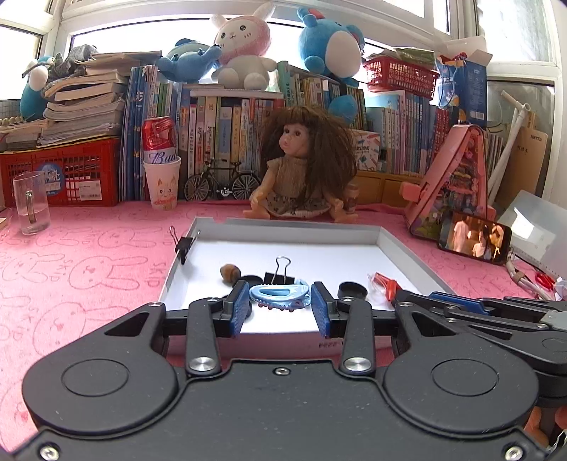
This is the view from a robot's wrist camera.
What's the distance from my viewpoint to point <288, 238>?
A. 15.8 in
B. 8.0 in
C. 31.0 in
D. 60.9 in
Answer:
A
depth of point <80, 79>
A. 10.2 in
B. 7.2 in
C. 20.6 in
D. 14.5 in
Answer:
D
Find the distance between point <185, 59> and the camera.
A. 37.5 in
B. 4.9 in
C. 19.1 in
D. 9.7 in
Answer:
C
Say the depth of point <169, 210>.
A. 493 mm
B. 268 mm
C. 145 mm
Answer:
A
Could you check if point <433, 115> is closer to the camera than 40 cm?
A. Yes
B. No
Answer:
B
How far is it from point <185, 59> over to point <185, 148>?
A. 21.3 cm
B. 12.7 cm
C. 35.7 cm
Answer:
A
